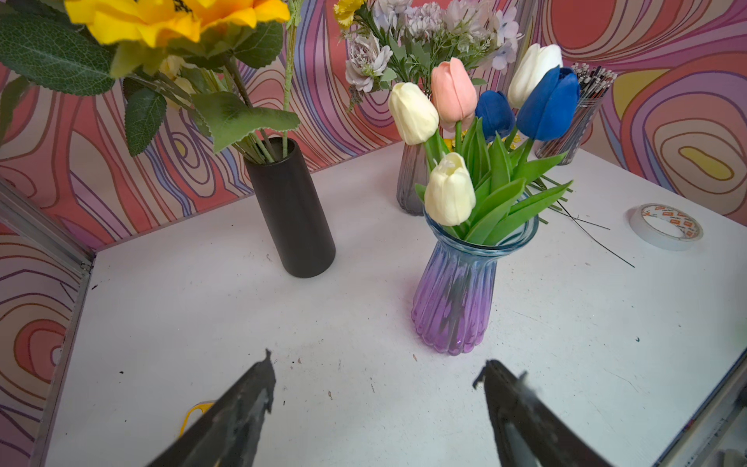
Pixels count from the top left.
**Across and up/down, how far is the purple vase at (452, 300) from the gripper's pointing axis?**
87 mm right, then 110 mm down.

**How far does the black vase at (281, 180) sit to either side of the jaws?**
119 mm left.

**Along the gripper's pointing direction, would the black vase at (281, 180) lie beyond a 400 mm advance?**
Nope.

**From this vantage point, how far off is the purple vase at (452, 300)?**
291 mm.

